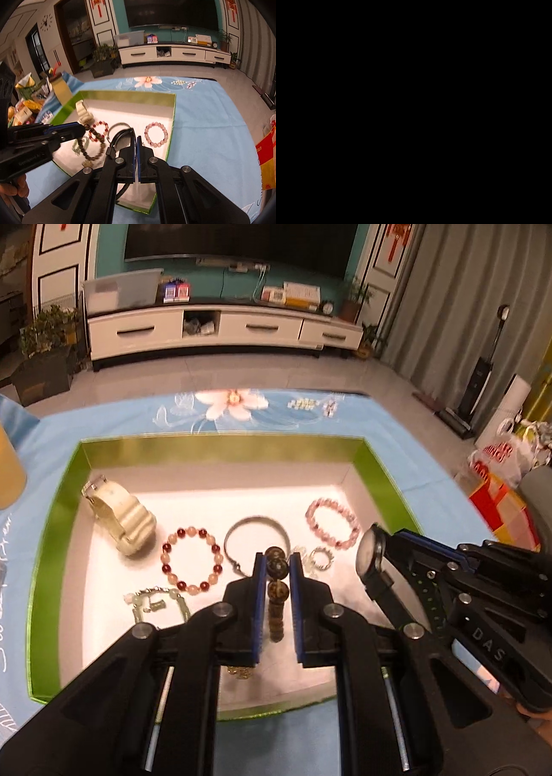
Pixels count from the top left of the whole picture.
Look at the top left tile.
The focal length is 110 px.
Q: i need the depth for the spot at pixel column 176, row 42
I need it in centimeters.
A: 146 cm
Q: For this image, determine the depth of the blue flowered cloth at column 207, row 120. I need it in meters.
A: 0.23 m
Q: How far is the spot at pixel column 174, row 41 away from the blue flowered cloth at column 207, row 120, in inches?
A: 76 in
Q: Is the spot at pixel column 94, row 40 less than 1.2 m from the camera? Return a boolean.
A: False
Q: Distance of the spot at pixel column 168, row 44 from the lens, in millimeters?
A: 1355 mm
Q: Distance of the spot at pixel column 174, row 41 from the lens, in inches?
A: 60 in
